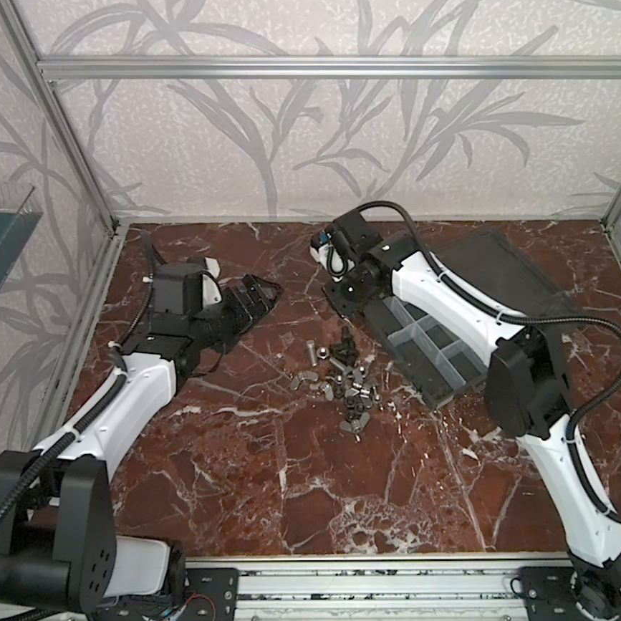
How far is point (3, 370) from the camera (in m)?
0.900
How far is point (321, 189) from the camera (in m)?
1.222
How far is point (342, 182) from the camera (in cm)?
120.1
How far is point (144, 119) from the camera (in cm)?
107.2
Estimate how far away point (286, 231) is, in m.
1.228
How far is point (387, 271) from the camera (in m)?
0.711
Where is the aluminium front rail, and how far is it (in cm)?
(266, 599), 76.6 cm
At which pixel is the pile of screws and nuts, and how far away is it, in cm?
(339, 377), 96.9 cm
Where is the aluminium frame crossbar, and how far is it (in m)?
(79, 65), 0.962 m
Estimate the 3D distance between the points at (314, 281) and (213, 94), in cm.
43.0
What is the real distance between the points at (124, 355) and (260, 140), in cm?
63.2
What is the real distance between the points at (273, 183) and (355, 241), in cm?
48.2
